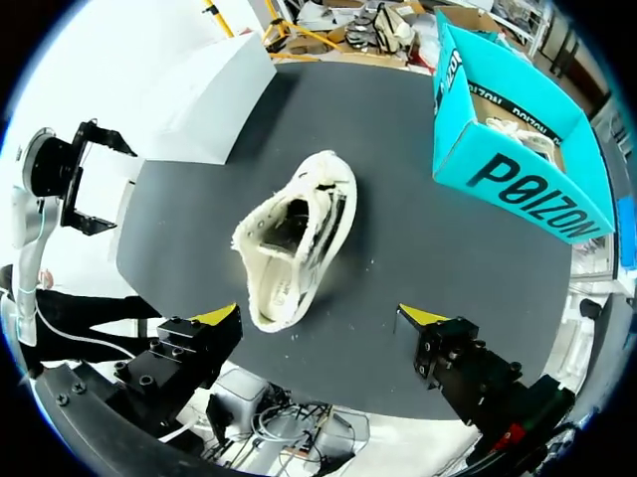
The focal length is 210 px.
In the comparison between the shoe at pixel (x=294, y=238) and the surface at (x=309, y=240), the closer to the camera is the surface at (x=309, y=240).
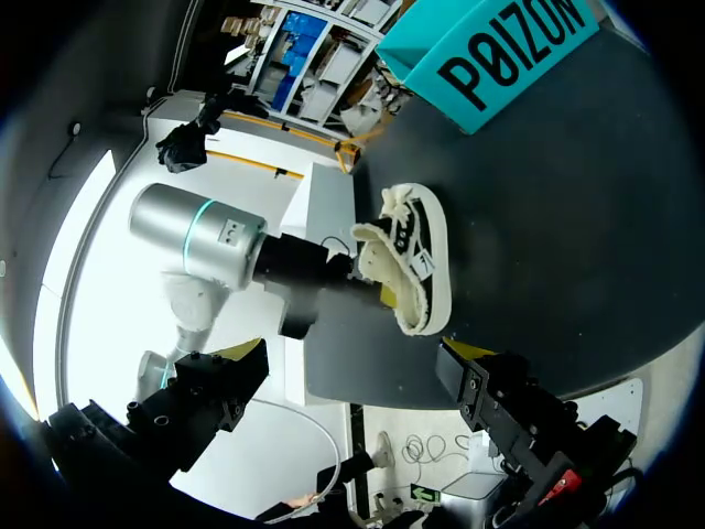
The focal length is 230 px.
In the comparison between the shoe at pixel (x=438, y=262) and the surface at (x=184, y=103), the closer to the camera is the shoe at pixel (x=438, y=262).
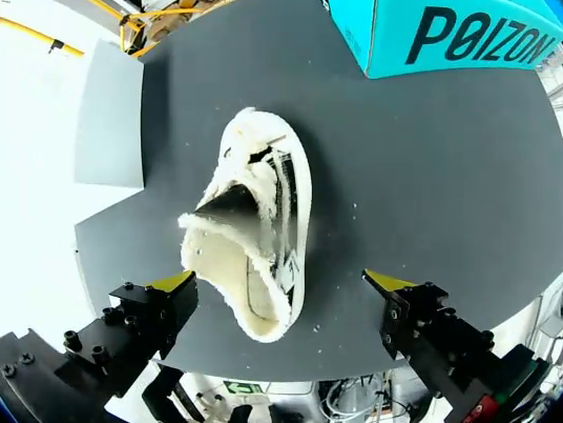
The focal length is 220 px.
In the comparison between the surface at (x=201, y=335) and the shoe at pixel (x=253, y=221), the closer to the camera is the shoe at pixel (x=253, y=221).
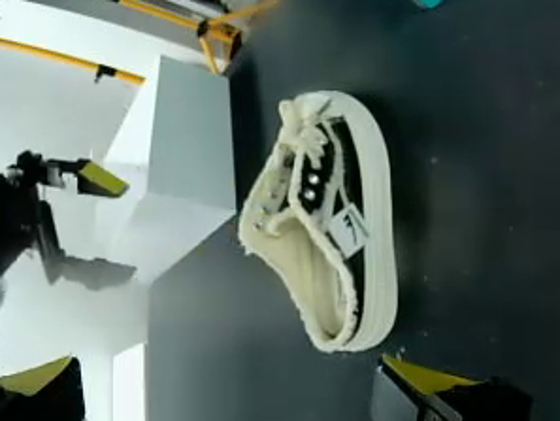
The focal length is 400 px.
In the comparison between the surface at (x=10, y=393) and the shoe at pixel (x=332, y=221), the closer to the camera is the surface at (x=10, y=393).
